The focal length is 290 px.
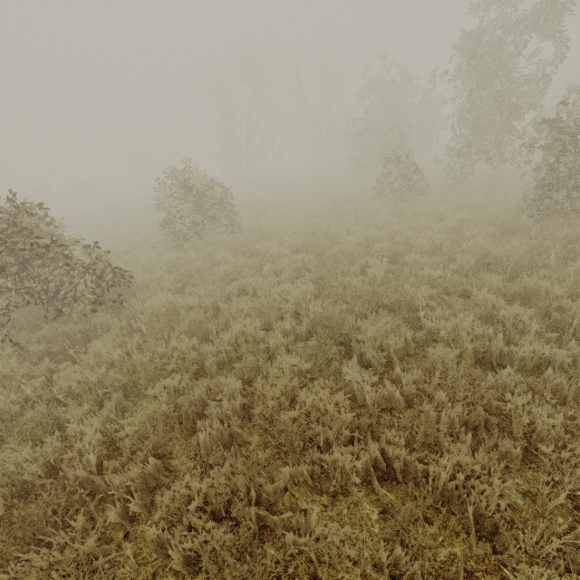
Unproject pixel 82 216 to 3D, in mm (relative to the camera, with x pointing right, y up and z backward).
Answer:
(-15218, 5404, -21219)

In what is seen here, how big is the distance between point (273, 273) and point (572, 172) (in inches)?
319

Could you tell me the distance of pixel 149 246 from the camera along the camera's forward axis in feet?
34.3

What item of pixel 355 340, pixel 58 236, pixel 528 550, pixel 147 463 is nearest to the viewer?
pixel 528 550

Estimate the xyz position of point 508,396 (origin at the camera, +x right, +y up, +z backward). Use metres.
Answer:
(2.27, -1.10, -3.01)

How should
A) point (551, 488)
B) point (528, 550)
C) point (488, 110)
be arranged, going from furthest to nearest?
point (488, 110)
point (551, 488)
point (528, 550)

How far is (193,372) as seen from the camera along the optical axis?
14.4 ft

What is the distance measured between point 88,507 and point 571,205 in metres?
11.3

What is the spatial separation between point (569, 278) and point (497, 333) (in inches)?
92.2

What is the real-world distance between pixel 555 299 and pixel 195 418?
561 cm

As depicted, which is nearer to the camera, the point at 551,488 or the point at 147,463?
the point at 551,488

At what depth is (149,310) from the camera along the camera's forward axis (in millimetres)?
5617

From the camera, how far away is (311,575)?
2.27 metres

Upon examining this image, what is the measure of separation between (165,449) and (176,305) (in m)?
3.33

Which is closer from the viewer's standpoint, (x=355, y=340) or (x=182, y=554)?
(x=182, y=554)

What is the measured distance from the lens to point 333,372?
4.23m

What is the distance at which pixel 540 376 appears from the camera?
371 cm

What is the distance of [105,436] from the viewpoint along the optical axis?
11.6 feet

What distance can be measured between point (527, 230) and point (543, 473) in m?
6.79

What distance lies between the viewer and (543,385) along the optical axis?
3.44 m

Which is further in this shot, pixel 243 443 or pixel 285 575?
pixel 243 443

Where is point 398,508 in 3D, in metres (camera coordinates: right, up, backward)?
(0.88, -1.78, -2.36)

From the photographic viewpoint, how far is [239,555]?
2.25 metres
